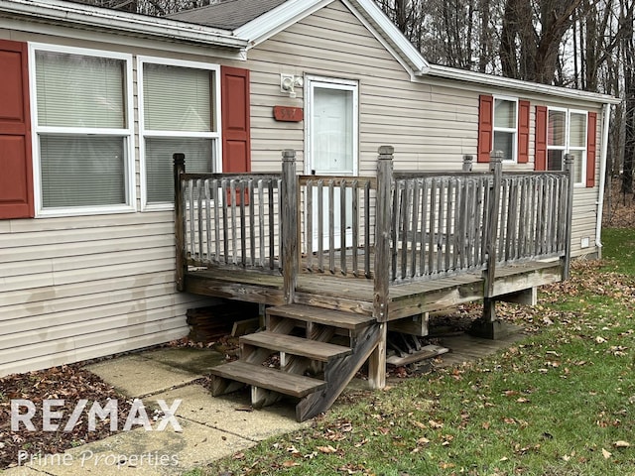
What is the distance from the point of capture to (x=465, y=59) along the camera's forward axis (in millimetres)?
24312

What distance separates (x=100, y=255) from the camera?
20.9 ft

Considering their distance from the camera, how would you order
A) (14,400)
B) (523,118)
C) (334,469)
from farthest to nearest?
(523,118)
(14,400)
(334,469)

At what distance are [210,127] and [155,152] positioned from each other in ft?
2.25

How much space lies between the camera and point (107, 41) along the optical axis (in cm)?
617

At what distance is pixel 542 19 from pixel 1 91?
15.3 meters

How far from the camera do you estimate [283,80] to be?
7.68 meters

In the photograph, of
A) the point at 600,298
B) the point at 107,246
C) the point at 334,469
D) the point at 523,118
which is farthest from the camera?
the point at 523,118

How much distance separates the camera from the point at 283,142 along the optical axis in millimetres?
7812

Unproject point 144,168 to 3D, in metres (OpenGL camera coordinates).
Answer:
(-1.66, 0.67, -6.59)

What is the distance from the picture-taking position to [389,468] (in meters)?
4.03

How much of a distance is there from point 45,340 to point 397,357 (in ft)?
10.3

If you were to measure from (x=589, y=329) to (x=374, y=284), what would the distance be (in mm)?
3479

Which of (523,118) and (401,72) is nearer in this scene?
(401,72)

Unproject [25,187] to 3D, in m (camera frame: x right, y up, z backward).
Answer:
(-2.45, 0.42, -5.74)

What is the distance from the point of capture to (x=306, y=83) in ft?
26.2

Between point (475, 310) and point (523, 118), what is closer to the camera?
point (475, 310)

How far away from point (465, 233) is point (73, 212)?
3.51m

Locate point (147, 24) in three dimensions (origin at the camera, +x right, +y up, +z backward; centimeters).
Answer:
(-155, 195, -625)

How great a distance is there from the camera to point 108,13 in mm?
5930

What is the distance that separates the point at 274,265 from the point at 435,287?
144cm

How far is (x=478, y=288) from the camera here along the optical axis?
21.4 feet

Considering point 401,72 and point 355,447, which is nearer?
point 355,447
